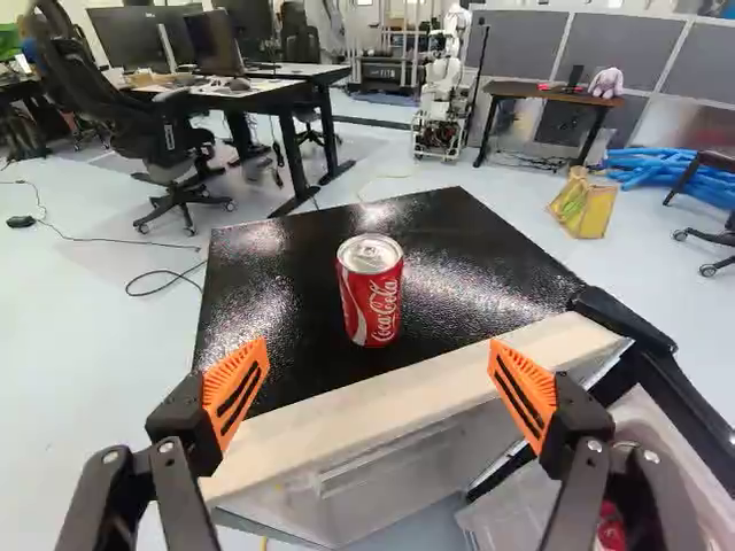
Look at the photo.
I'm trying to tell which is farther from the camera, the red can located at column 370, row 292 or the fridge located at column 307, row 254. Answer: The fridge
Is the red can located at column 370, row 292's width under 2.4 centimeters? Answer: No
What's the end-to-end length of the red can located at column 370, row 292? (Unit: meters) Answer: 0.115 meters
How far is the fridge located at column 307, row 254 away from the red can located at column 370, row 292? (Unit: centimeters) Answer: 20.1 centimeters
